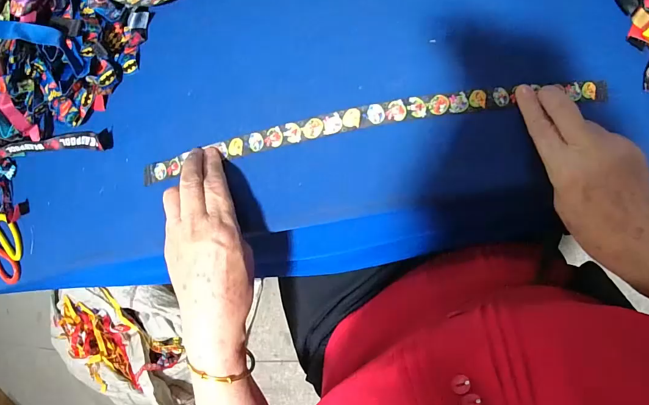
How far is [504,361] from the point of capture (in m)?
0.191

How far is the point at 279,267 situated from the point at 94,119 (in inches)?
11.26

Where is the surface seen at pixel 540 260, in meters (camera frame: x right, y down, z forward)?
(0.223, 0.055, 0.339)

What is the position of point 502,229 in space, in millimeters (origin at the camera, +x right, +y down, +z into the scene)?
(190, 25, 368)

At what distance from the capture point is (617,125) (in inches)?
10.59

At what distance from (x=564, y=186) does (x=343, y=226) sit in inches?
8.57

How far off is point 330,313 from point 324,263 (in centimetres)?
5.9

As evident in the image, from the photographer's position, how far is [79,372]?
1.130 meters

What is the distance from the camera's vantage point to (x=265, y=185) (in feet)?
1.098

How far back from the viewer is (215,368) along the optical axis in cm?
29.2

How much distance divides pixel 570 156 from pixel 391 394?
0.203 m

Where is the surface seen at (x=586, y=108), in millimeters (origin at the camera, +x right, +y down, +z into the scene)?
(230, -95, 271)

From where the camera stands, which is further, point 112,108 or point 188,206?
point 112,108

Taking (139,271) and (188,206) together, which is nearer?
(188,206)

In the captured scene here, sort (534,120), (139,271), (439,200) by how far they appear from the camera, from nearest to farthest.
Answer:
1. (534,120)
2. (439,200)
3. (139,271)

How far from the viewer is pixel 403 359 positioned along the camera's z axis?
8.79 inches

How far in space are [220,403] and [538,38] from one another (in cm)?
44.3

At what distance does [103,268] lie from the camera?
0.389 meters

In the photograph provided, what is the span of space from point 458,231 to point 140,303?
928 millimetres

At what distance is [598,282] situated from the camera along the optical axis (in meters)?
0.348

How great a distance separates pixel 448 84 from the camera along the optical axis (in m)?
0.294

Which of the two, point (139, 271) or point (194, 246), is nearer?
point (194, 246)

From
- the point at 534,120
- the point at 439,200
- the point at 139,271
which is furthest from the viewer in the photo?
the point at 139,271
